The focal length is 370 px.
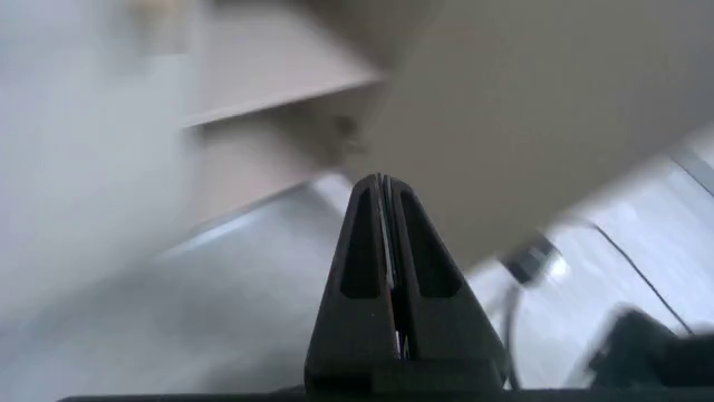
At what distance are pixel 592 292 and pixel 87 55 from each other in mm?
1466

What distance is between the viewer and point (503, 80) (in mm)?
522

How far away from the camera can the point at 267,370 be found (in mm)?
716

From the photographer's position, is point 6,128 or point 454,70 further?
point 454,70

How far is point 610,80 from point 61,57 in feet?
1.79

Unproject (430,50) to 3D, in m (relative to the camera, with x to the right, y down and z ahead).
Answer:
(0.115, -0.242, 0.571)

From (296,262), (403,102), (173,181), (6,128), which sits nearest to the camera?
(6,128)

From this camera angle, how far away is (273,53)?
547 millimetres

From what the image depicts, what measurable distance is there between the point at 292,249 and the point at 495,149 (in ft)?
1.65

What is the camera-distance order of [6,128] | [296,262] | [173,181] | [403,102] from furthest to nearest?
[296,262] > [403,102] > [173,181] > [6,128]

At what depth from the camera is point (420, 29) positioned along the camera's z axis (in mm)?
564

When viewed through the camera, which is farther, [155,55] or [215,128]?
[215,128]

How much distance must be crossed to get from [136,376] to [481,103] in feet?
2.42

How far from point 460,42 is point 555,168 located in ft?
0.76

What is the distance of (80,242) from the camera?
456mm

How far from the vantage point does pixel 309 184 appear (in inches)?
37.46

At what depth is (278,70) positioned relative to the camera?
1.735 feet

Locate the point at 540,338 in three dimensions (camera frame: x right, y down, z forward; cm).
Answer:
(51.9, 38.0, 102.1)

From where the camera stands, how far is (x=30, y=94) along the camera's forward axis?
9.44 inches

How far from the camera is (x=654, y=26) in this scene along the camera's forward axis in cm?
39.4

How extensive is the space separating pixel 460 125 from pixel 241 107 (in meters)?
0.35

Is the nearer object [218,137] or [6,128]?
[6,128]

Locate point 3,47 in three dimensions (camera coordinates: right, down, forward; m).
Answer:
(-0.203, -0.090, 0.207)
